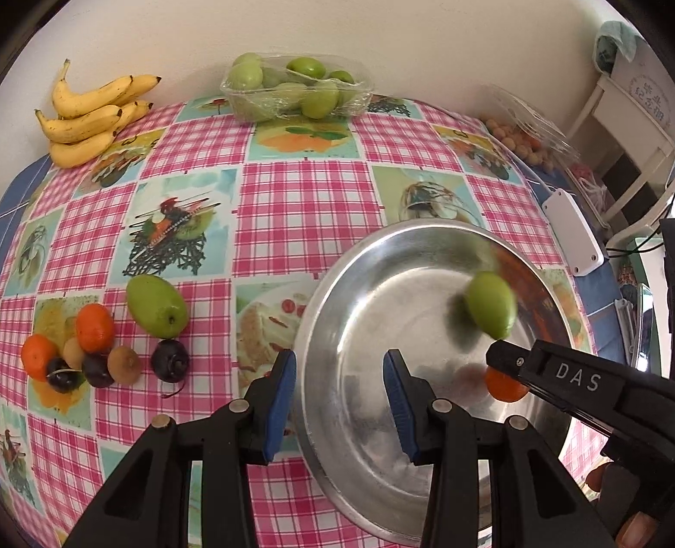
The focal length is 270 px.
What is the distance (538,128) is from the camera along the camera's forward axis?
0.268 m

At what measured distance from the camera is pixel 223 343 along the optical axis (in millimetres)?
161

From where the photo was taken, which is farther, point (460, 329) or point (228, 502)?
point (460, 329)

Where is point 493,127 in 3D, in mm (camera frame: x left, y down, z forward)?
(-278, -266, 360)

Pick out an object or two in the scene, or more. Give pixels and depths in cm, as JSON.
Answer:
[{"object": "steel bowl", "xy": [338, 445], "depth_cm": 13.3}, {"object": "green fruit", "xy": [489, 304], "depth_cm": 15.7}]

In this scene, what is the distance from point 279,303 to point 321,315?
4.4cm

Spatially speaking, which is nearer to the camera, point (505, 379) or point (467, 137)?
point (505, 379)

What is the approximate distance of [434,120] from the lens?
0.346 m

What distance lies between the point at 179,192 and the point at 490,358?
29.2 centimetres

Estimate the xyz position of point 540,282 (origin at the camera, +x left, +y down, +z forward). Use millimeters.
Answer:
(-179, 5, 183)

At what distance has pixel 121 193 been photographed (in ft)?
0.677

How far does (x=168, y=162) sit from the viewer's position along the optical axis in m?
0.232

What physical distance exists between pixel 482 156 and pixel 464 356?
289 millimetres

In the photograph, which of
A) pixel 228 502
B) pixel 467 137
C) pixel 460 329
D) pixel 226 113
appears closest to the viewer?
pixel 228 502

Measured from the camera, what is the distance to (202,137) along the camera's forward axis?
0.259 meters

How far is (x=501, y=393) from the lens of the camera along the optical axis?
0.449ft

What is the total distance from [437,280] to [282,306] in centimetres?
12.2

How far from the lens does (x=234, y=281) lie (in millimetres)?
181
